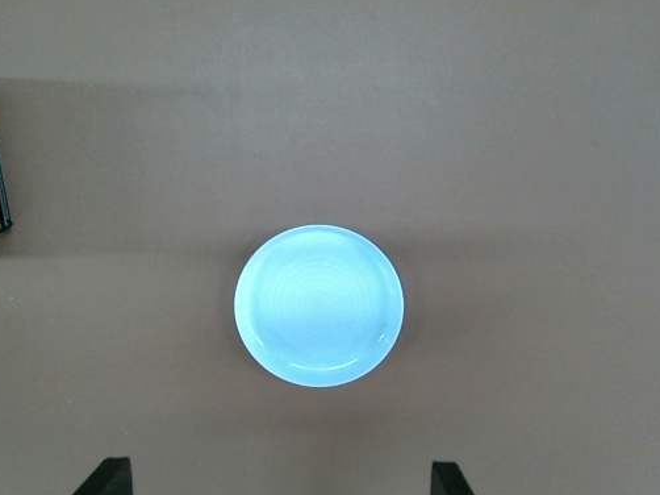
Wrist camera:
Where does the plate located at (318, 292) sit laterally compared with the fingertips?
My estimate is 1.3 centimeters right.
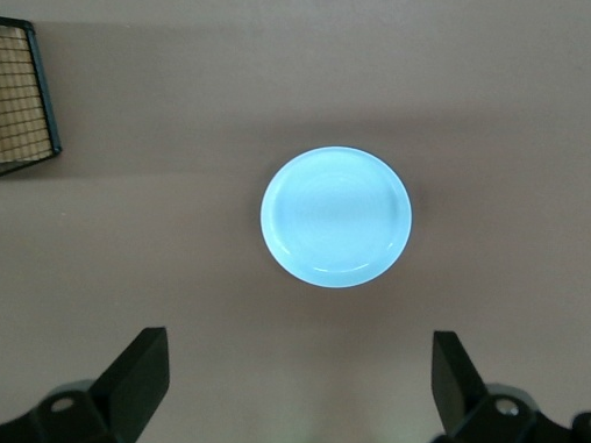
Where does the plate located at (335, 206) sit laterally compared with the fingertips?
My estimate is 1.6 centimeters right.
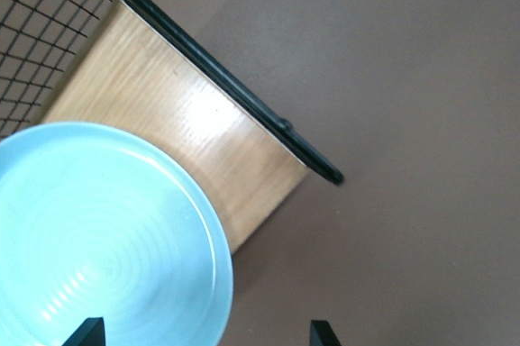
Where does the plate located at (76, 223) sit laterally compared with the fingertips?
My estimate is 9.2 centimeters left.
